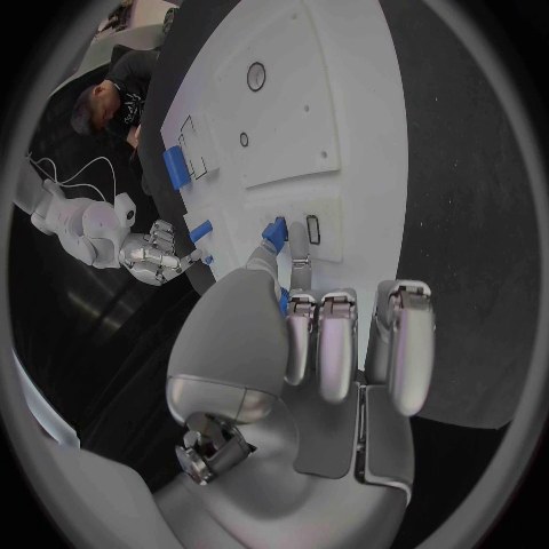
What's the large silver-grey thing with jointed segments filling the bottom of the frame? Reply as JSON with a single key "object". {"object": "robot hand"}
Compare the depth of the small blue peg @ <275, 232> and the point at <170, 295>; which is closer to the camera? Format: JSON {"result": "small blue peg @ <275, 232>"}
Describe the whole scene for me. A silver-grey robot hand reaches over a white table, holding a small blue piece at a pale board with outlined shapes on it. More blue pieces and a larger pale board with holes and outlined circles are on the table. At the left there's another robot hand and arm, and a person in dark clothes is looking down near the top left.
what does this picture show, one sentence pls A wide-angle wrist view of a robot hand handling a small blue piece over a pale board on a white table, with another robot arm and a person off to the left.
